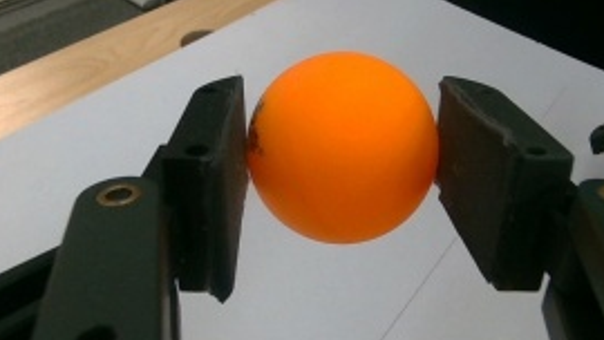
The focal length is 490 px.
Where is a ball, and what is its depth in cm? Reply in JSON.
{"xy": [345, 146], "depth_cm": 10.4}
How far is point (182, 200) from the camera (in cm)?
8.3
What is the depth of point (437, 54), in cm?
50.1
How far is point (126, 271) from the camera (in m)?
0.06
